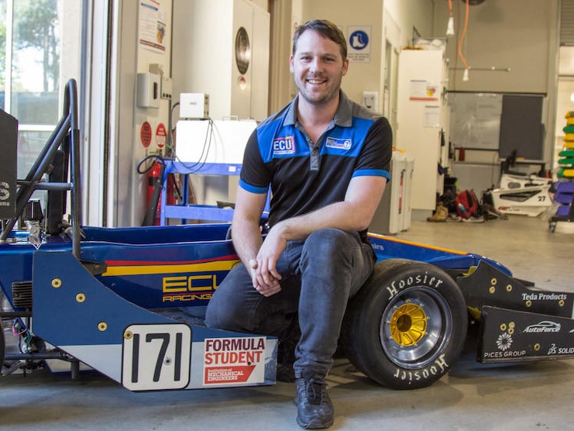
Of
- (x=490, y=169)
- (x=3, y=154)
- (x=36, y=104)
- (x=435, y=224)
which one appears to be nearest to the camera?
(x=3, y=154)

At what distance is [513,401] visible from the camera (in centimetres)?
260

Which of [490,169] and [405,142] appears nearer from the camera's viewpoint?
[405,142]

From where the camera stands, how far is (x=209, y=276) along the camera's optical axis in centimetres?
264

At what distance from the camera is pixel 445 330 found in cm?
273

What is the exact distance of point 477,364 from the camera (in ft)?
10.1

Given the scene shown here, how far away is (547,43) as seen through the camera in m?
15.9

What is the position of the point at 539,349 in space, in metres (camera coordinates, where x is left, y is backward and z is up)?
(-1.05, -2.93, -0.56)

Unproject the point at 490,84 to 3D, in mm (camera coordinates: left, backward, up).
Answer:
(-4652, -16040, 2998)

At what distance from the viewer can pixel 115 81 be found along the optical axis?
205 inches

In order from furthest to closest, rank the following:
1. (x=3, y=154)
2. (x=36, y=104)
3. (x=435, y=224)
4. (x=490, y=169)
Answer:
(x=490, y=169) → (x=435, y=224) → (x=36, y=104) → (x=3, y=154)

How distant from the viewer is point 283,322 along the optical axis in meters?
2.59

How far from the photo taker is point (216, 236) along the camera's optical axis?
307cm

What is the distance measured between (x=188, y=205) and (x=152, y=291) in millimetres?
2851

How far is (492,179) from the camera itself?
621 inches

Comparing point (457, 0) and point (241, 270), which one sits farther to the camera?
point (457, 0)

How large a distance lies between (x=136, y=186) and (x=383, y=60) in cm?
515

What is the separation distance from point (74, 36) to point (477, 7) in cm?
1305

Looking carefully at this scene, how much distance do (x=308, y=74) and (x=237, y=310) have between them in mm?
893

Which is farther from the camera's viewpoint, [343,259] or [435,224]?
[435,224]

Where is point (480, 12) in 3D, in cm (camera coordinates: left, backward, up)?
(-445, -1616, 468)

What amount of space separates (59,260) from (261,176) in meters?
0.82

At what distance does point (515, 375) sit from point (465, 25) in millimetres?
14201
